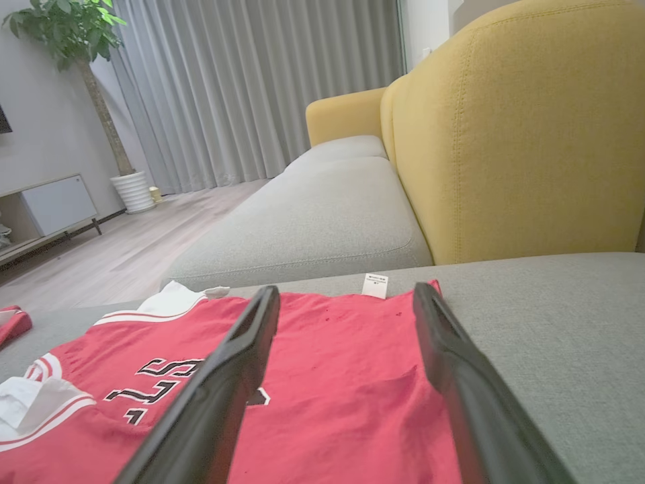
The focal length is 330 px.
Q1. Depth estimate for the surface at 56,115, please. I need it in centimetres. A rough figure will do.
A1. ~293 centimetres

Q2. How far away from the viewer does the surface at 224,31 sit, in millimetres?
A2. ~3474 millimetres

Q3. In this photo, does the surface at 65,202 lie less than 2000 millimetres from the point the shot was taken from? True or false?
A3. false

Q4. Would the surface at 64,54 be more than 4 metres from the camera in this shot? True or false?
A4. false

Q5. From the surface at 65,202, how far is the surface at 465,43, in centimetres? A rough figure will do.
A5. ~288 centimetres

